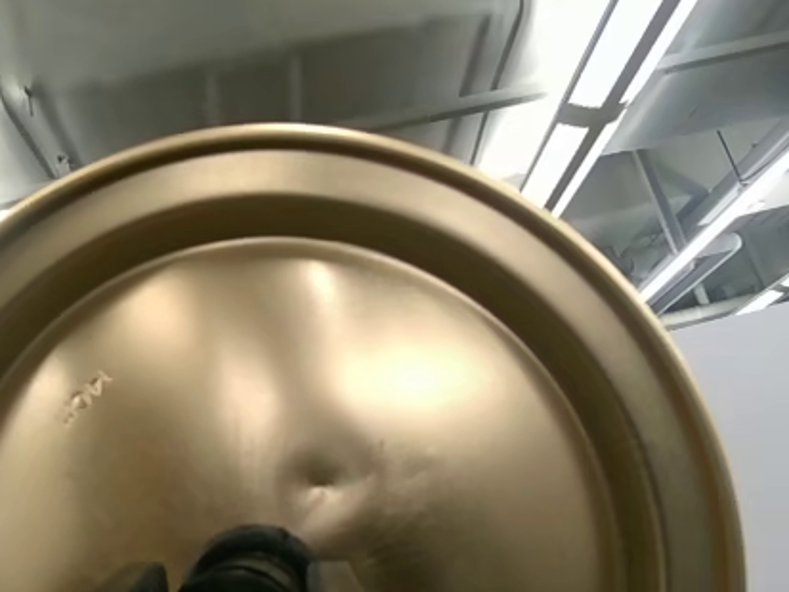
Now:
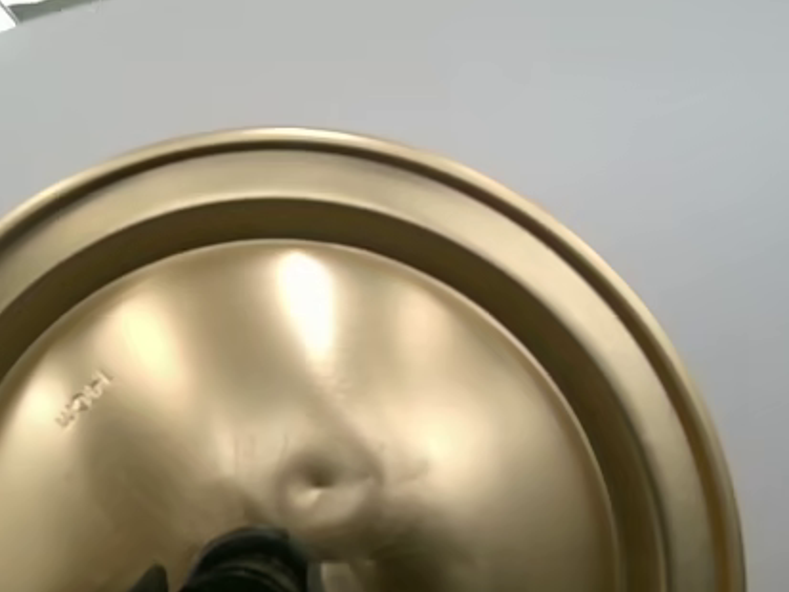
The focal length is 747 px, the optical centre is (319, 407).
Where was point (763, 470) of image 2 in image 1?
out of view
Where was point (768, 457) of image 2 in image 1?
out of view
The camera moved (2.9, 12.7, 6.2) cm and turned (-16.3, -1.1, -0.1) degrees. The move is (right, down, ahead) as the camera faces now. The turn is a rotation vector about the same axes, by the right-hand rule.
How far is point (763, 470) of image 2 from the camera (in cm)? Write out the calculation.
Match in image 1: out of view, so can't triangulate
Depth by eye ~ 40.9 cm
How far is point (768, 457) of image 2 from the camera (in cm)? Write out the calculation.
Match in image 1: out of view, so can't triangulate
Depth by eye ~ 40.8 cm
